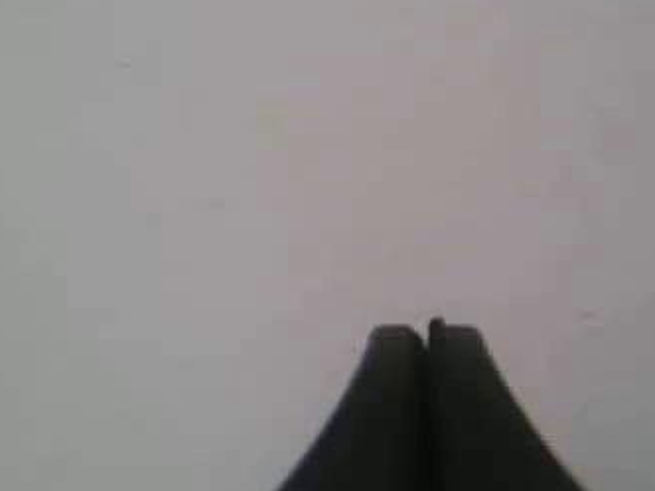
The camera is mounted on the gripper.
How far is point x=77, y=227 from where the picture was taken?

28.1 centimetres

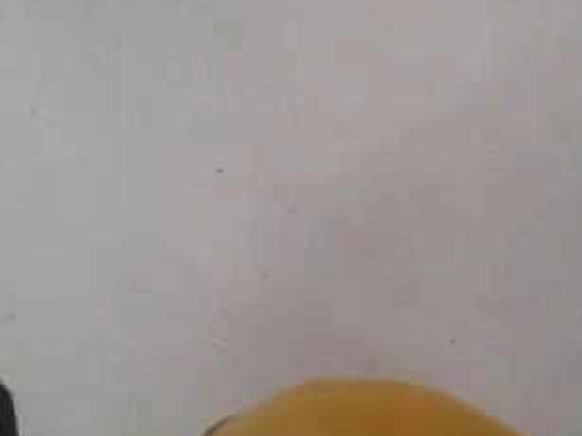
How far is point x=277, y=364 from where the picture was taken?

18.0 centimetres

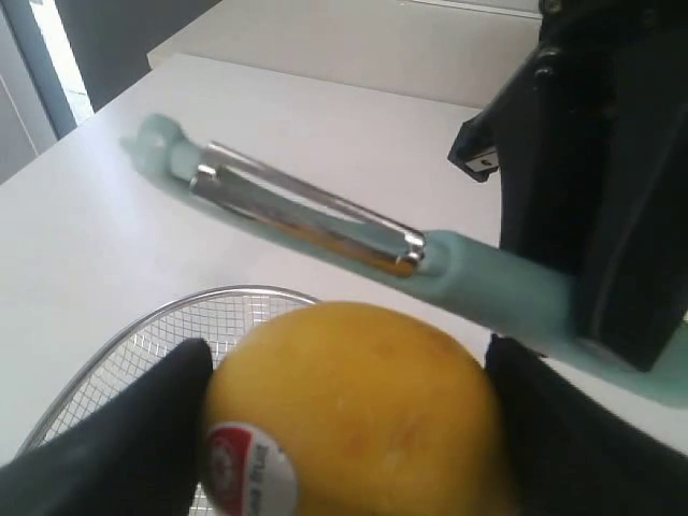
How far is point x=403, y=496 from where the picture was taken?

6.3 centimetres

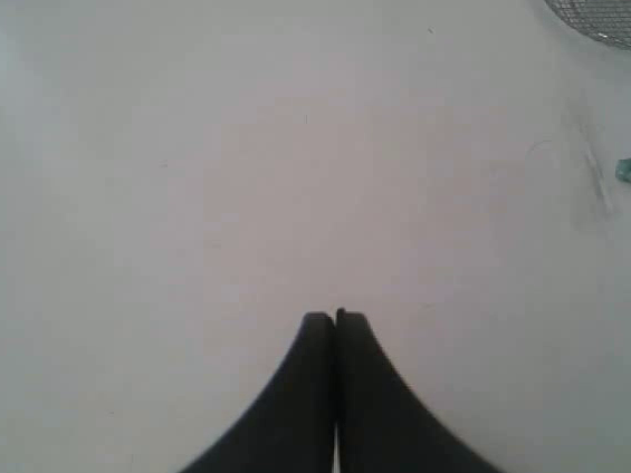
How far is point x=299, y=71 from where the picture was taken?

36.1 centimetres

